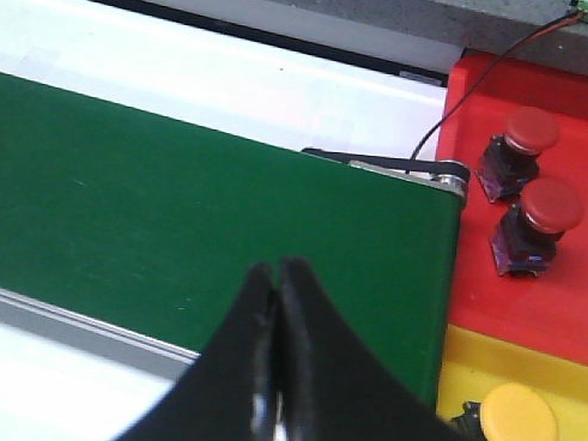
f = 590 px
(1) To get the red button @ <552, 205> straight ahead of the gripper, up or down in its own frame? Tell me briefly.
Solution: Move the gripper down.
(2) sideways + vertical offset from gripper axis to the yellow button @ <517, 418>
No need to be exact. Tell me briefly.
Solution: Jog 117 millimetres to the right and 158 millimetres down.
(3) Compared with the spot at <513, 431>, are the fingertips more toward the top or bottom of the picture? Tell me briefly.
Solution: The fingertips are closer to the top edge than the spot at <513, 431>.
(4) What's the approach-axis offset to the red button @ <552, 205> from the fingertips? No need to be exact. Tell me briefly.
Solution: 239 millimetres.
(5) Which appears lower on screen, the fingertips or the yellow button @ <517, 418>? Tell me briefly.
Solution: The yellow button @ <517, 418> is lower in the picture.
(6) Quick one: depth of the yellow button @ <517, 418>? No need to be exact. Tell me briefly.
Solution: That's 294 millimetres.
